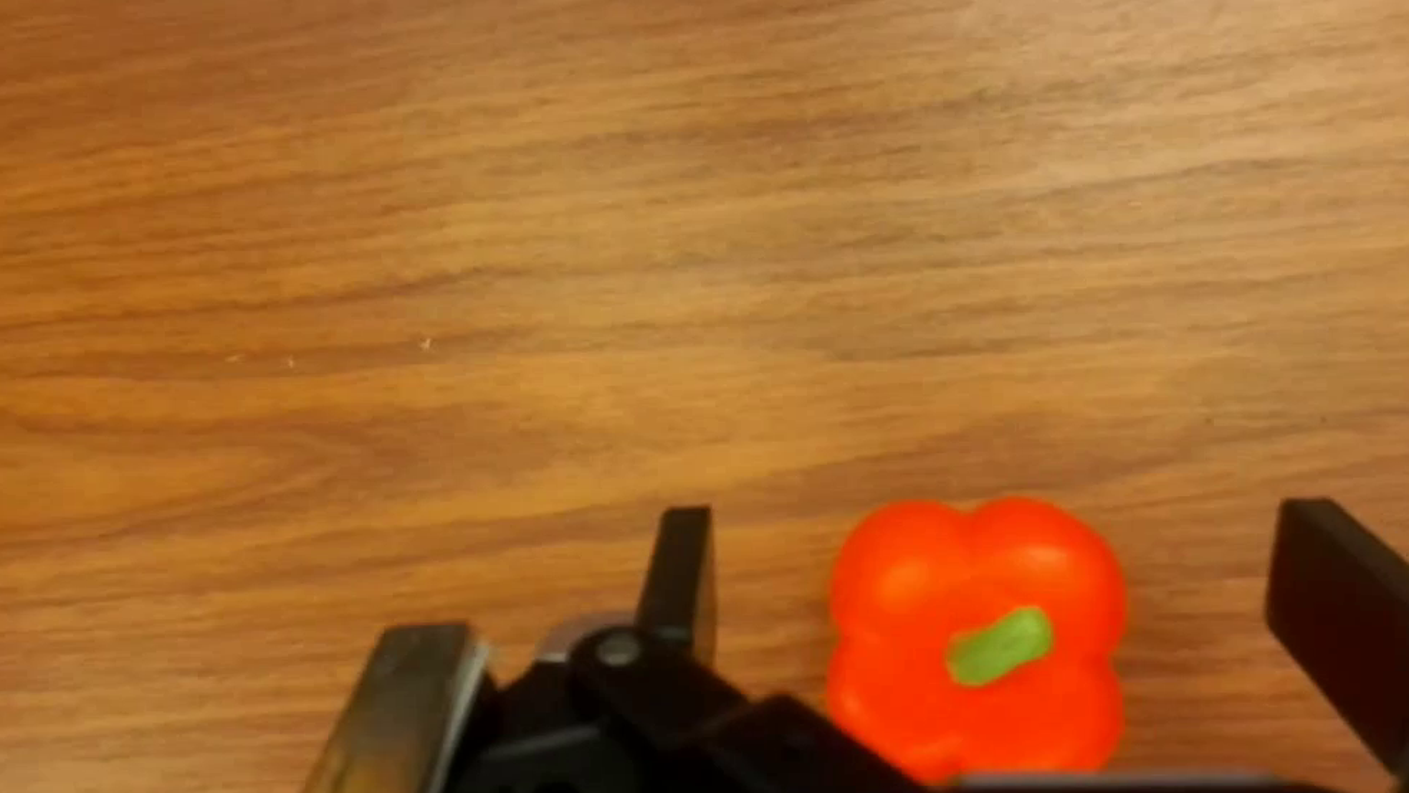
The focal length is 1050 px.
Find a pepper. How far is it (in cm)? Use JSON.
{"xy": [978, 617], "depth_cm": 17.7}
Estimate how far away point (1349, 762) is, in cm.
20.0
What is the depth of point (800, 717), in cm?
9.6
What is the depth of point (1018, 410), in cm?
21.3
